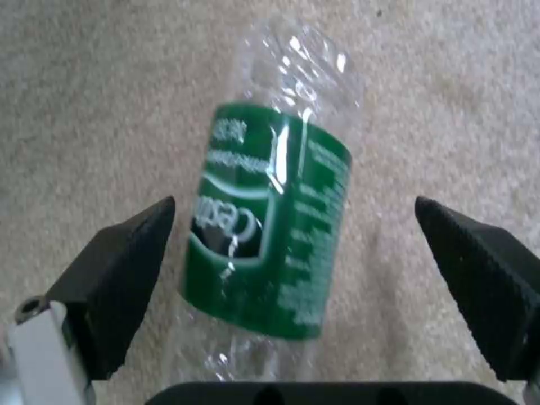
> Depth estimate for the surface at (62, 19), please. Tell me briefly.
It's about 16.1 cm away.
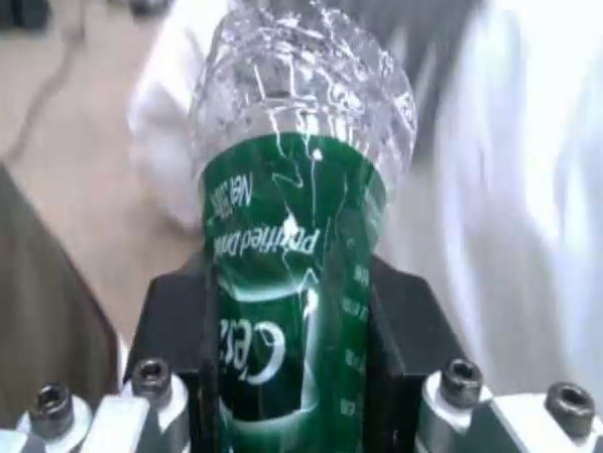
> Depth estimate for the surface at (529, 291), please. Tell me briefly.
It's about 36.0 cm away.
